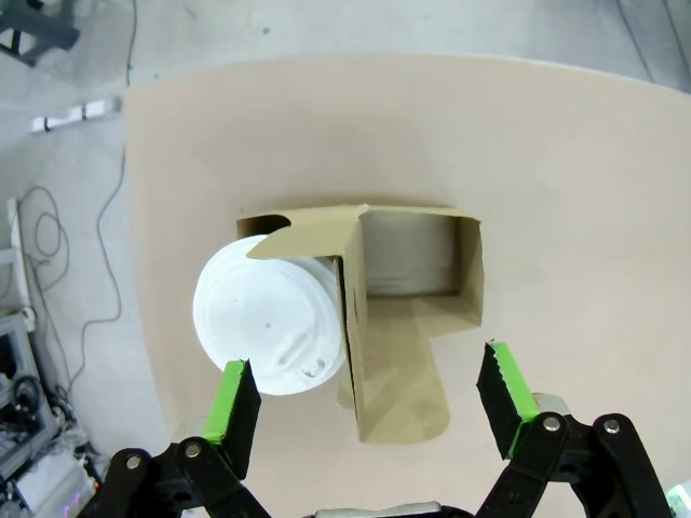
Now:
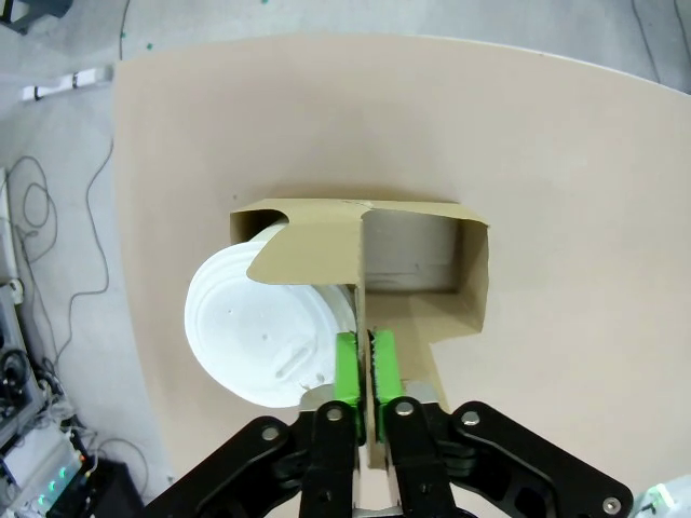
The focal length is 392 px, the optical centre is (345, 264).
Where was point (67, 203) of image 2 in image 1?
[79, 232]
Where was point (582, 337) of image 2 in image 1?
[585, 335]
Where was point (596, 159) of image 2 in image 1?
[586, 158]
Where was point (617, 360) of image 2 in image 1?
[622, 357]
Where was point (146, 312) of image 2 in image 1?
[158, 324]
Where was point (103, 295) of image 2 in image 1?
[115, 322]
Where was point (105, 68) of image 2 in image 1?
[113, 99]
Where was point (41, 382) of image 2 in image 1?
[54, 409]
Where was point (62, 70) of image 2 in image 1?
[71, 102]
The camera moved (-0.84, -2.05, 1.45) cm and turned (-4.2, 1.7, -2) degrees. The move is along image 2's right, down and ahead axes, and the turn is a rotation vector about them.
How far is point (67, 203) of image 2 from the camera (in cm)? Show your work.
Match in image 1: (79, 232)
Lens distortion: too large to triangulate
Depth by eye ≈ 126.4 cm
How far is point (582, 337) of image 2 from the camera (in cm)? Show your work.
Match in image 1: (585, 335)
Lens distortion: too large to triangulate
Depth by eye ≈ 36.9 cm
